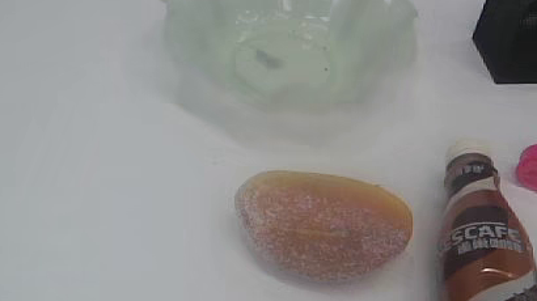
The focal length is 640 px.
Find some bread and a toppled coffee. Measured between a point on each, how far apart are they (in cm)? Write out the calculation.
Bread: at (324, 224), depth ≈ 38.9 cm
Toppled coffee: at (486, 265), depth ≈ 38.2 cm
Difference across the image ≈ 9.8 cm
Depth difference = 38.9 - 38.2 = 0.7 cm
Total distance = √(difference across the image² + depth difference²) = √(9.8² + 0.7²) = 9.8 cm
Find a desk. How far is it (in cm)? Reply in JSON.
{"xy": [20, 196], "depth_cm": 45.7}
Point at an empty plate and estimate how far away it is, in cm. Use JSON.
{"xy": [286, 21], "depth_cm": 60.7}
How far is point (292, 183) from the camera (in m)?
0.41
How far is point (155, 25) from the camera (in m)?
0.60
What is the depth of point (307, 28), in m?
0.61
